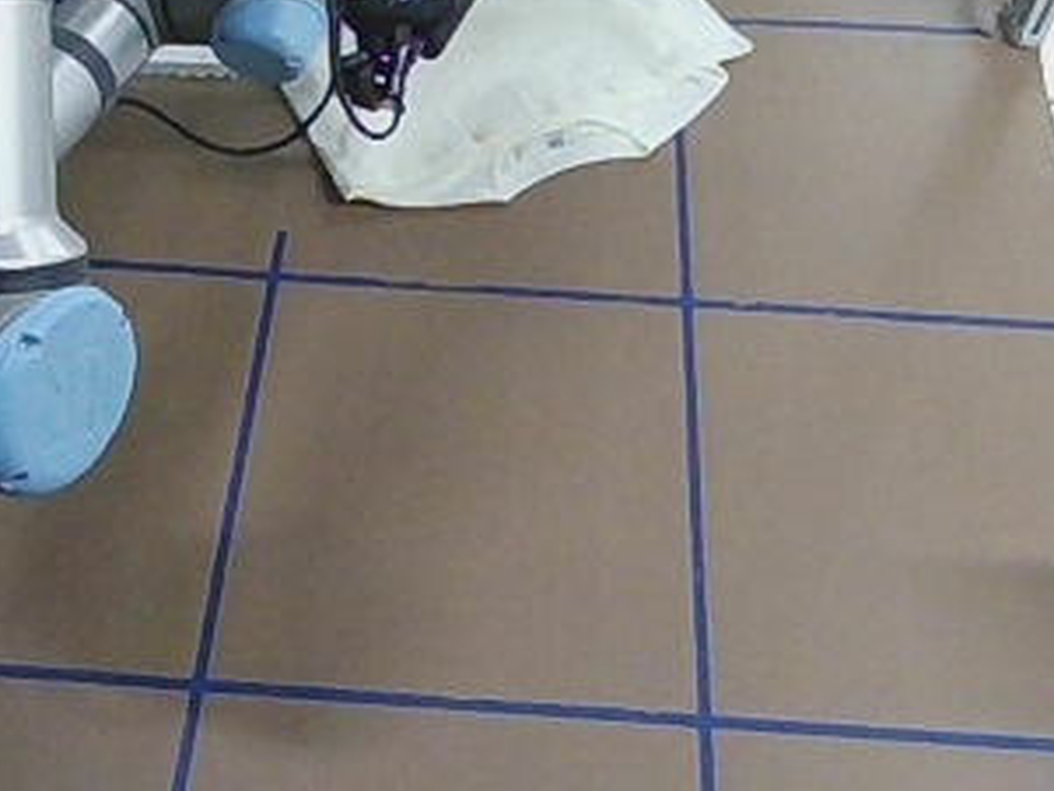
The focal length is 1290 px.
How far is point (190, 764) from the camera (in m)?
0.984
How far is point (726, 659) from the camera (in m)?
1.032
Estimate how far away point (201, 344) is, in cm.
120.2
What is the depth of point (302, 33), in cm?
93.6
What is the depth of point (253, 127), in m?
1.360
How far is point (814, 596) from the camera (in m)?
1.063
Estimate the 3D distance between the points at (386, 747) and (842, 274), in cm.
62.7
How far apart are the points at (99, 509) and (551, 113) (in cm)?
61.8
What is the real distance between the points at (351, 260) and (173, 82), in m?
0.317
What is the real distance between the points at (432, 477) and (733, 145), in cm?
50.1
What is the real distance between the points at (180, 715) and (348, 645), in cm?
14.0
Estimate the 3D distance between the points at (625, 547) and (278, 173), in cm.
52.6
